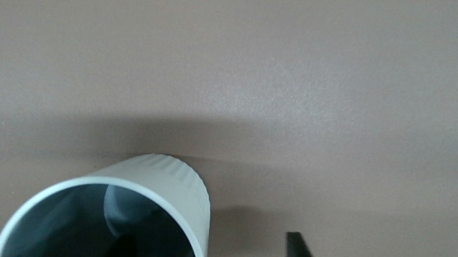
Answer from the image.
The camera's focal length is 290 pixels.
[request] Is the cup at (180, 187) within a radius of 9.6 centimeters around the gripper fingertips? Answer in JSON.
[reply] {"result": true}
